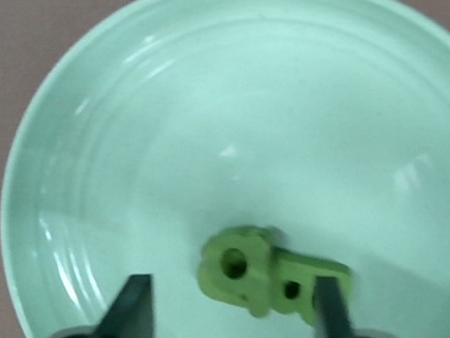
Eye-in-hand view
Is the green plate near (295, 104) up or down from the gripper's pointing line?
up
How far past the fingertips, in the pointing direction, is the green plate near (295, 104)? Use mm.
about 32 millimeters
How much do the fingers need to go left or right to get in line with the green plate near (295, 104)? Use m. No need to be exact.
right 0.02 meters
